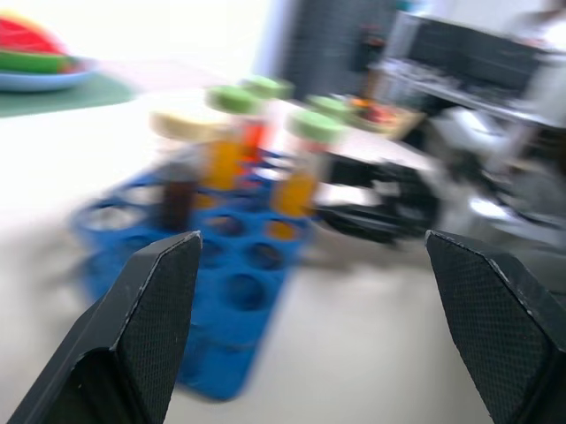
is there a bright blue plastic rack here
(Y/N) Y
